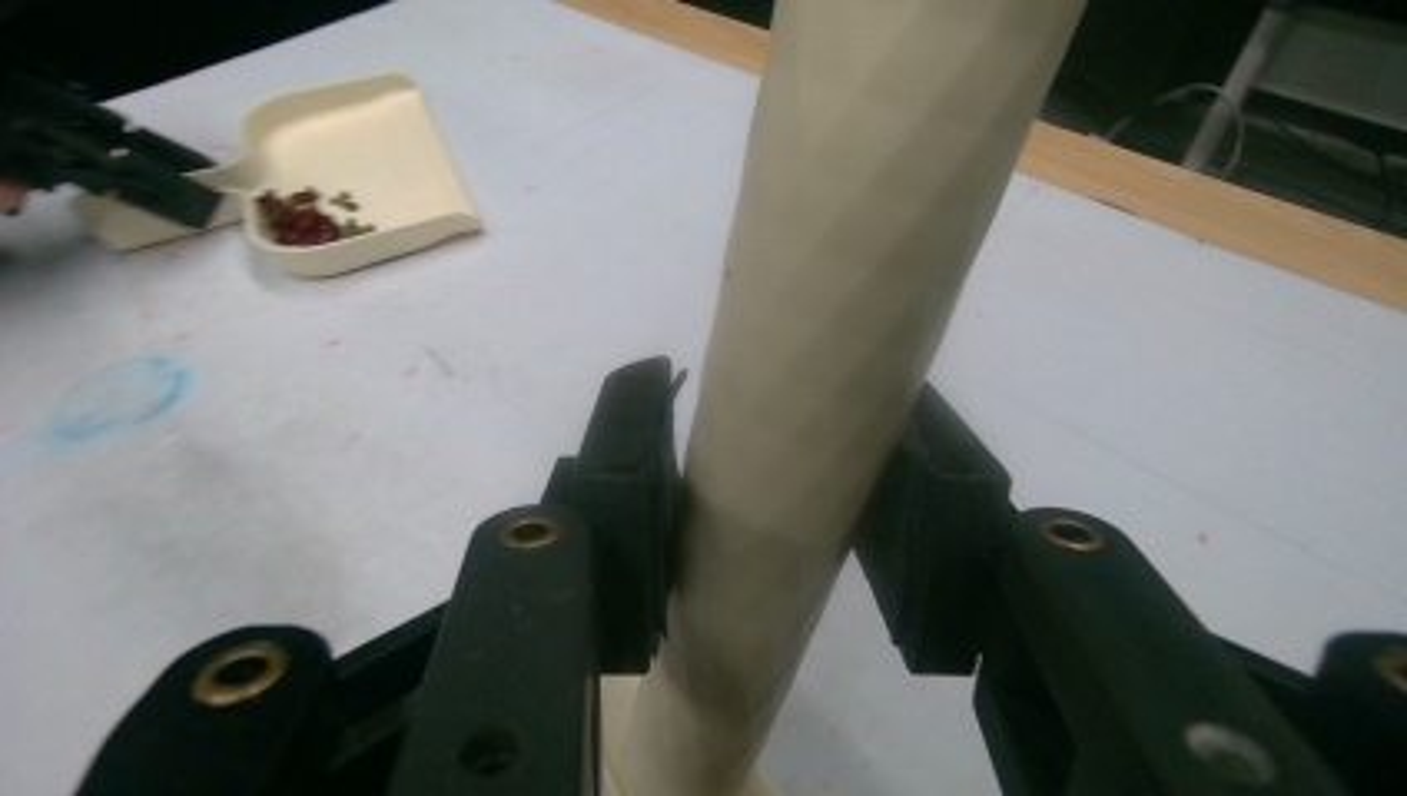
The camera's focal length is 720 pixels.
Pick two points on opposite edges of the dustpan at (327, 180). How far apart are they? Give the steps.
Physical span ≈ 12.4 cm
Opposite edges: (214, 218), (438, 143)
Span in pixels = √((438 - 214)² + (218 - 143)²) = 236 px
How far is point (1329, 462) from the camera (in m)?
0.256
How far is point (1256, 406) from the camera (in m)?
0.274
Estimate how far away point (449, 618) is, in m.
0.060
